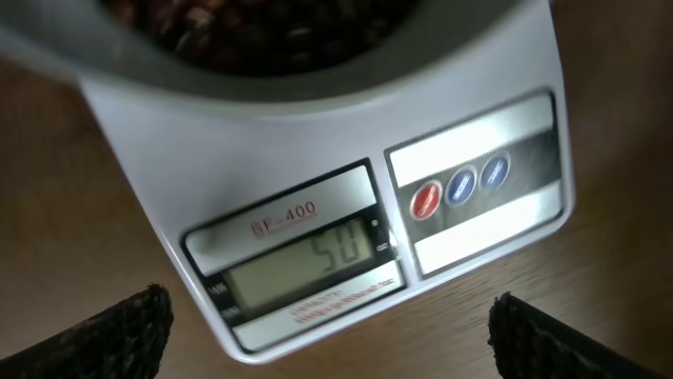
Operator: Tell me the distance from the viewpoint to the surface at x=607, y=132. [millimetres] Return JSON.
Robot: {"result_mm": 158}
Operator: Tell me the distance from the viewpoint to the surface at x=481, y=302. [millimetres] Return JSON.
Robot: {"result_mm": 161}
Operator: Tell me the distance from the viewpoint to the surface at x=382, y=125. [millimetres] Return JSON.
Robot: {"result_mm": 115}
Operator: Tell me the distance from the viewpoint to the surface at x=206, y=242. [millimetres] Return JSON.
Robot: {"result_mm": 112}
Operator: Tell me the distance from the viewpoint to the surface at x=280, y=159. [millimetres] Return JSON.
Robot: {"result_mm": 110}
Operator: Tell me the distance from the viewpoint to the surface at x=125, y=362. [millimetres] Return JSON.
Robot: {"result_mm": 81}
